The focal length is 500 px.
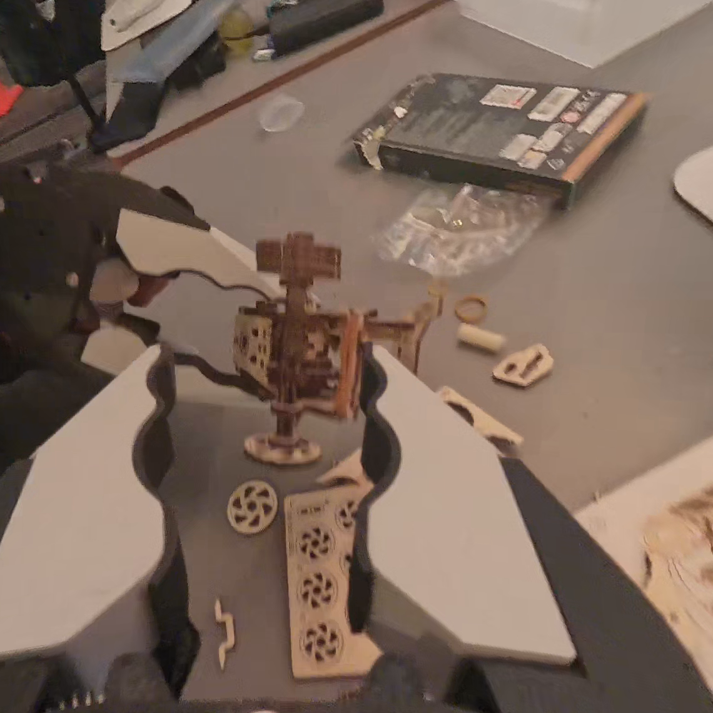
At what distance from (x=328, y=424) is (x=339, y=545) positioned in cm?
7.7

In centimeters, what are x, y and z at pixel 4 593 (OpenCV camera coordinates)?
(-4.7, 3.2, 5.7)

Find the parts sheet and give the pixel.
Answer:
(319,640)

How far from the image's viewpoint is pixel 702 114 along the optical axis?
402 millimetres

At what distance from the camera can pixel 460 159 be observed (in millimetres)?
395

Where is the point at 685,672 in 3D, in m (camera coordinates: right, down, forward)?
(0.038, 0.038, 0.065)

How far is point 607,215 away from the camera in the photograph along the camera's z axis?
0.366m

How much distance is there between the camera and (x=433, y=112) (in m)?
0.436

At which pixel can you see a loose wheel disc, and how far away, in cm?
(252, 507), 28.6 cm

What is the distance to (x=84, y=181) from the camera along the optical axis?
8.30 inches

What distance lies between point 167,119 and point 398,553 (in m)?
0.673

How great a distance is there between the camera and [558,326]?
32.2 centimetres

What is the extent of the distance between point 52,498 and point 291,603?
0.203 meters

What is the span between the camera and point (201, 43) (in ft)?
2.081

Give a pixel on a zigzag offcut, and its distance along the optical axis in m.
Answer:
(232,630), 0.243 m

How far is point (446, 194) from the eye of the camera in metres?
0.400
